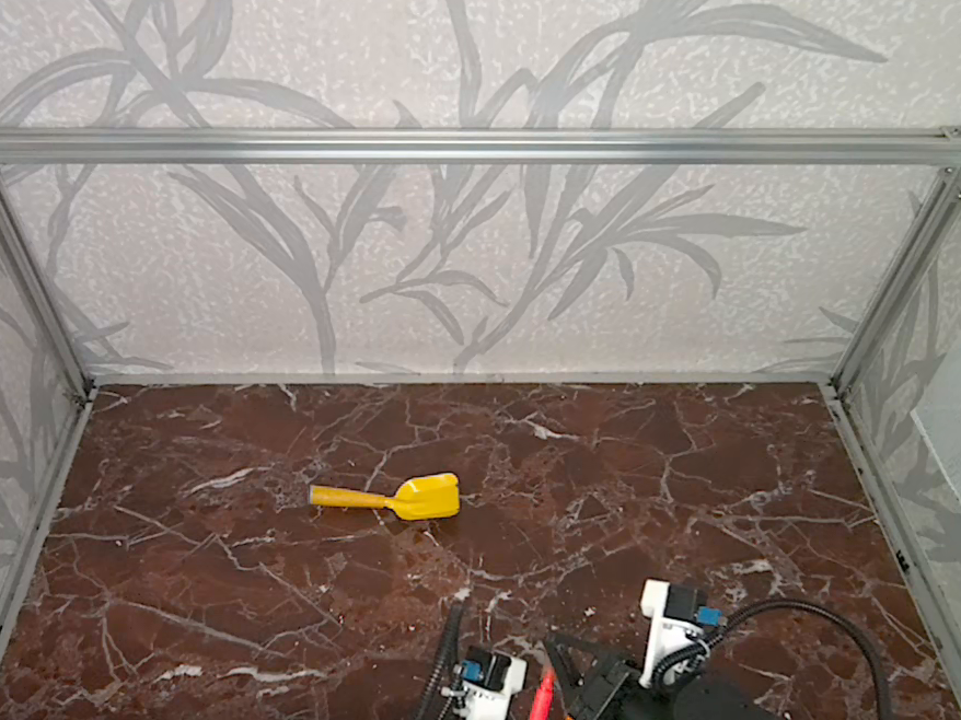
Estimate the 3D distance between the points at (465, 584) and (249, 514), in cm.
30.7
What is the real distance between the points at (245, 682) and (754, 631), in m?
0.609
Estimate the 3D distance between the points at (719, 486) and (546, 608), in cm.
31.8
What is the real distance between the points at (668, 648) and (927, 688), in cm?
46.0
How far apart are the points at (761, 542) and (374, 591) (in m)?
0.510
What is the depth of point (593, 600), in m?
1.007
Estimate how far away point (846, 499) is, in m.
1.096
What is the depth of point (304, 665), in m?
0.944
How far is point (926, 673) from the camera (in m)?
0.941
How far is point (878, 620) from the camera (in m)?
0.985
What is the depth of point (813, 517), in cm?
108.2
